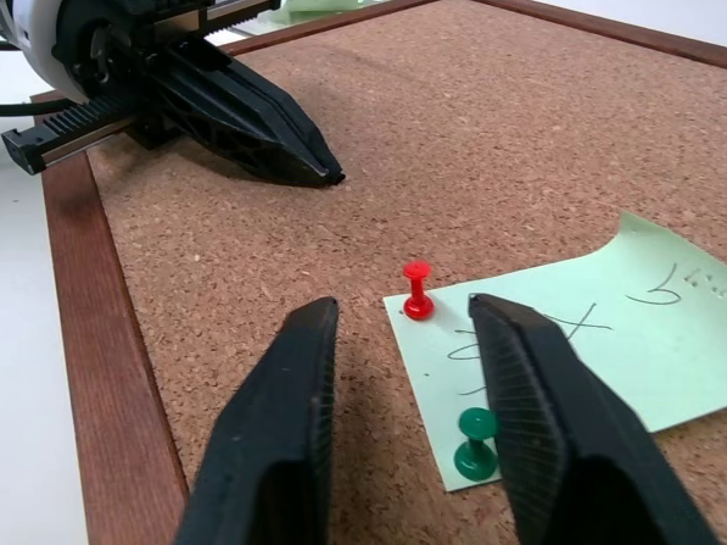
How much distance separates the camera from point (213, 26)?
0.18m

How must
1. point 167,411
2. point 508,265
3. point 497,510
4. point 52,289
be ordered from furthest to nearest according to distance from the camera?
point 52,289 > point 508,265 > point 167,411 > point 497,510

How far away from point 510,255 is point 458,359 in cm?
4.0

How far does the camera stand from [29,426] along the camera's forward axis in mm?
120

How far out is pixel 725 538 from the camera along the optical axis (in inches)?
3.19

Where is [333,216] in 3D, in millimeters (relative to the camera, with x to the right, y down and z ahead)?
(-10, -18, 156)

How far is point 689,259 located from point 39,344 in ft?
0.61

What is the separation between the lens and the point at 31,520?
4.06 inches

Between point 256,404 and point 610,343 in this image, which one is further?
point 610,343

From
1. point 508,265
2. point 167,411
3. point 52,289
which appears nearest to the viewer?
point 167,411

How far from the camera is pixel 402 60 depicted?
0.25 meters

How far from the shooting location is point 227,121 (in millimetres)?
162

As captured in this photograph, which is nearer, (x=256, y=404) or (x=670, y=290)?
(x=256, y=404)

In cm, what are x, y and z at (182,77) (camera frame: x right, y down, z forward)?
(-6.3, -6.8, 16.5)

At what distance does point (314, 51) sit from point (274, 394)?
10.00 inches

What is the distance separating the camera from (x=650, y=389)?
0.10 meters

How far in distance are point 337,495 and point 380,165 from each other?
0.12 meters

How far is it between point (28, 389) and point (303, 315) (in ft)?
0.30

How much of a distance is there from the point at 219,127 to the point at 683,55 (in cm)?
21.8

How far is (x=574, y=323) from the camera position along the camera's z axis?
11.5 centimetres

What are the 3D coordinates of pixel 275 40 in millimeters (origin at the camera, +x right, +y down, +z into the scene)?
(-54, -142, 291)

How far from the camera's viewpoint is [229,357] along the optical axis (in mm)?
117

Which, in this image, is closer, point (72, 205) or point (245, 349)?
point (245, 349)
